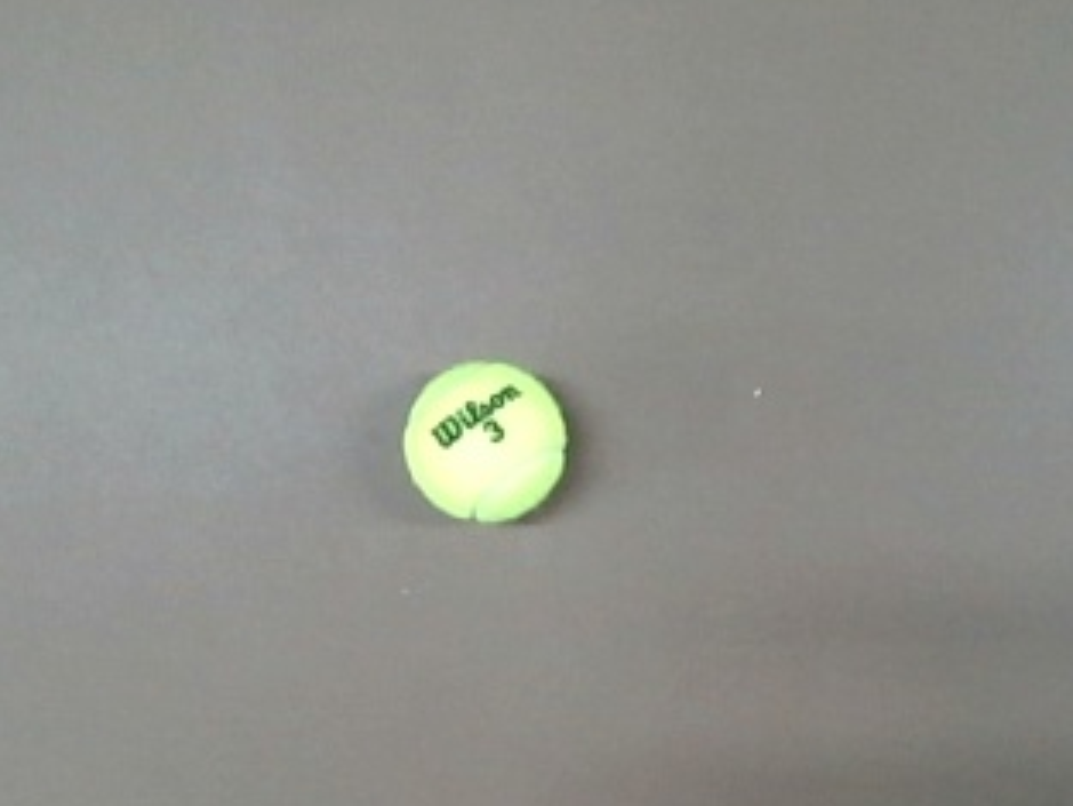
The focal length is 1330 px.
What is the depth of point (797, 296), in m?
0.59
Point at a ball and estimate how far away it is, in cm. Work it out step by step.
Position in the image: (485, 447)
Opposite edges: (402, 442), (567, 442)
Size in pixels = 567 - 402 = 165 px
True size ~ 6.9 cm
Distance from the camera = focal length * true size / size in pixels = 1330 * 6.9 / 165 = 55.6 cm
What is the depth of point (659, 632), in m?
0.61
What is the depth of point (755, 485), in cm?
60.2
